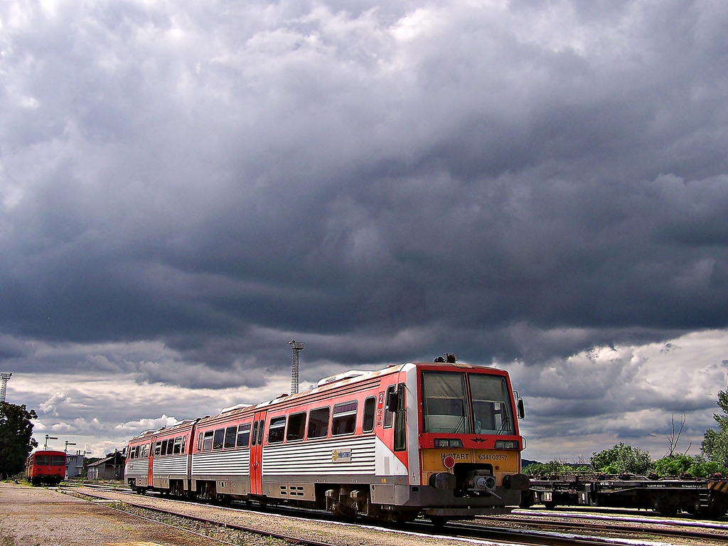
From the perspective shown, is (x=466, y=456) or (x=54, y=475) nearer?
(x=466, y=456)

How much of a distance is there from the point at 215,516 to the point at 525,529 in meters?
9.69

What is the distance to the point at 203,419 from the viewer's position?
30.5m

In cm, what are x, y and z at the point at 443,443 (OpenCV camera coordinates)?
(178, 379, 1497)

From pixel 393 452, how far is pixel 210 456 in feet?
51.3

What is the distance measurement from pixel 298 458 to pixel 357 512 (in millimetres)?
3264

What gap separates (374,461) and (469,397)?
2.71 meters

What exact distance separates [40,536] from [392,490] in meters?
7.96

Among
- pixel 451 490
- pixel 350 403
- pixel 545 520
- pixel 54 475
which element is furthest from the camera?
pixel 54 475

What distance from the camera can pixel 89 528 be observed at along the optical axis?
16969mm

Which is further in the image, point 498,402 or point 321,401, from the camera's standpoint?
point 321,401

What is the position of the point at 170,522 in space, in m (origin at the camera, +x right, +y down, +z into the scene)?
(-5.70, 7.33, 19.80)

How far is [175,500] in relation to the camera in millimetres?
33938

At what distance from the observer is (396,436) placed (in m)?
15.2

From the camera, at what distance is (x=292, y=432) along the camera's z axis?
68.1 ft

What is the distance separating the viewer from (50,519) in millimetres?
19766

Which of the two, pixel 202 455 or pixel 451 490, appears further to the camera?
pixel 202 455

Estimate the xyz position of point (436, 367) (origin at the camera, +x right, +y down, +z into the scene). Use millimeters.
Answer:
(1699, 2212, 15695)

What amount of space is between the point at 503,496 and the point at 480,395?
231 cm

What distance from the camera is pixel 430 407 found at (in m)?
15.3

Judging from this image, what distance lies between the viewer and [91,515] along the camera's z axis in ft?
70.6

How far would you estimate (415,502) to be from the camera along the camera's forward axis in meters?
14.5

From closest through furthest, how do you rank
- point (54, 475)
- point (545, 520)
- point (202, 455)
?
point (545, 520), point (202, 455), point (54, 475)
